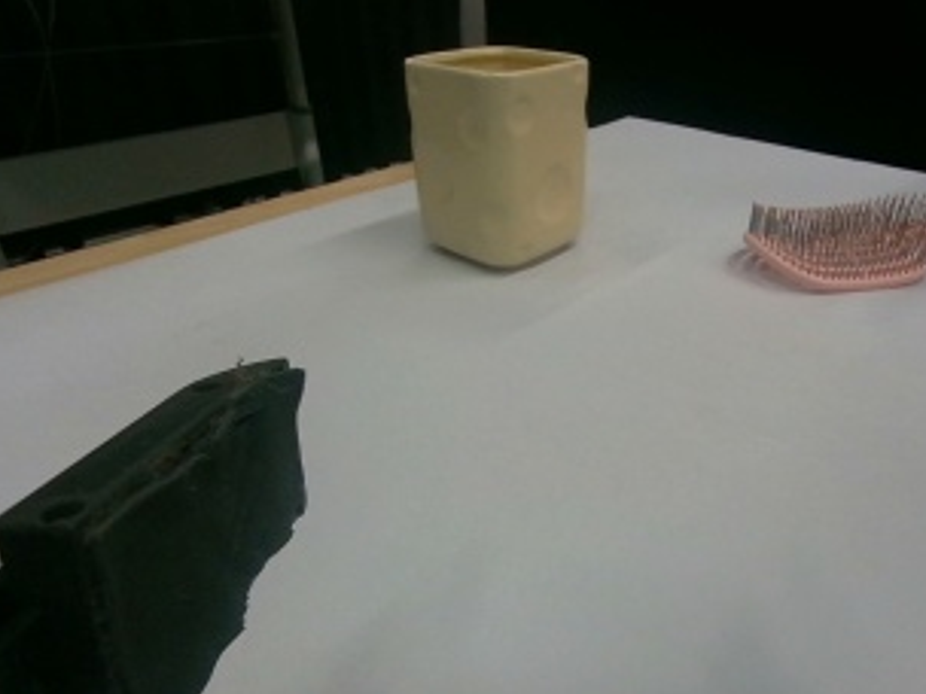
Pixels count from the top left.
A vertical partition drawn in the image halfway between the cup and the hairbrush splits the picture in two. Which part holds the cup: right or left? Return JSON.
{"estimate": "left"}
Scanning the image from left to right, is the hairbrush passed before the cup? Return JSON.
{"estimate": "no"}
